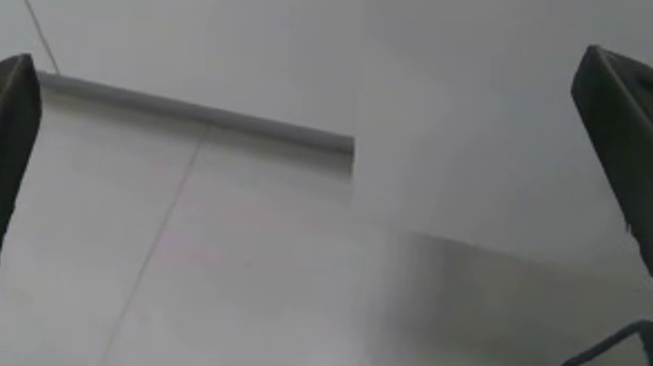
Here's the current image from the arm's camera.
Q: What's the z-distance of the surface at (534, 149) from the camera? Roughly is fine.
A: Roughly 0.37 m.
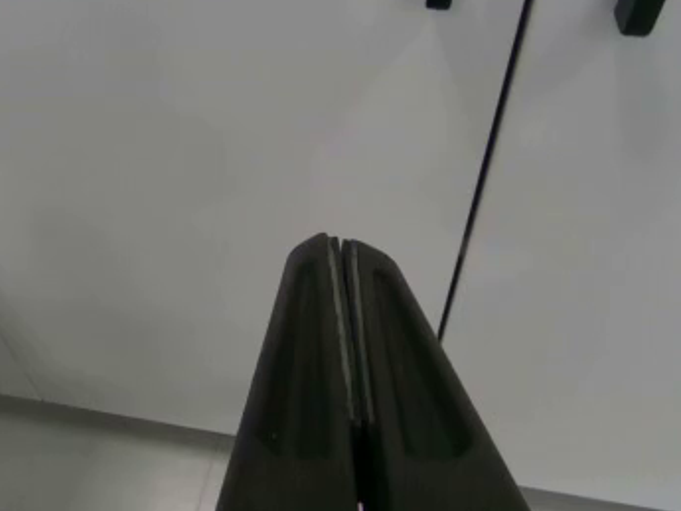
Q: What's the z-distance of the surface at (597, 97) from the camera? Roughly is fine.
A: Roughly 0.32 m.
